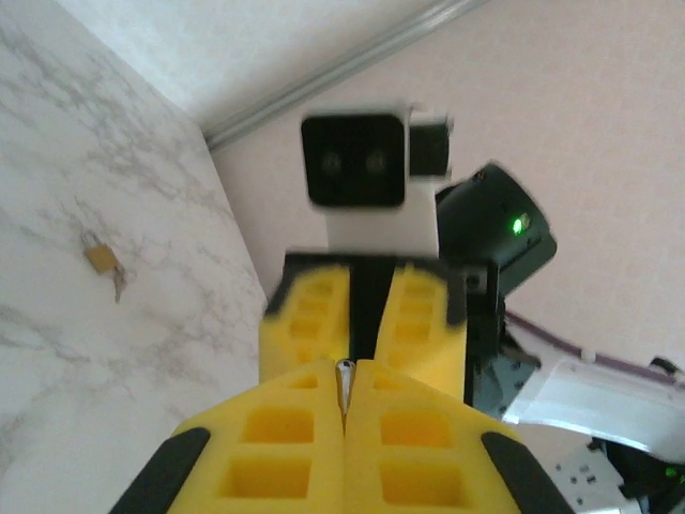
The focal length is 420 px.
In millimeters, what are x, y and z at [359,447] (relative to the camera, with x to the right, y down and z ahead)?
(3, 28, 61)

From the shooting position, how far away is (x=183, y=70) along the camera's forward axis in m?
0.736

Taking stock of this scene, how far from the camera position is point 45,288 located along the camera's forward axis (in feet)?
1.046

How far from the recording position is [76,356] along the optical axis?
12.45 inches

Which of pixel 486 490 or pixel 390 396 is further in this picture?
pixel 390 396

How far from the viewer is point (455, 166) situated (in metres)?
0.805

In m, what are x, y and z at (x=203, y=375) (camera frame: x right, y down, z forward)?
(-0.154, 0.134, 0.467)

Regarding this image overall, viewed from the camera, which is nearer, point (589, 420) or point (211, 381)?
point (589, 420)

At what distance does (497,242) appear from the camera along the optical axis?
23.7 centimetres

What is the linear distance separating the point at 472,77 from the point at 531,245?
0.696m

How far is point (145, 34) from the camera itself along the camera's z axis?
0.643 meters

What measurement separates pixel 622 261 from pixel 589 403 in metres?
0.524

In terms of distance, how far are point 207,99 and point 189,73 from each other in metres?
0.078

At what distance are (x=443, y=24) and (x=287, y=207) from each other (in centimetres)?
49.8

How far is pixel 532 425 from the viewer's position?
68.9 cm

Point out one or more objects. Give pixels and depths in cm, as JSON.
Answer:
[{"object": "key", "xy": [344, 386], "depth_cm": 7.9}, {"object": "brass padlock", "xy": [101, 257], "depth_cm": 38.5}]

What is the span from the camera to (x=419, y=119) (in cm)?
16.0

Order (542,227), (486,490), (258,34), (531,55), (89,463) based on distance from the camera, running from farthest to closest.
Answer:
(531,55)
(258,34)
(89,463)
(542,227)
(486,490)
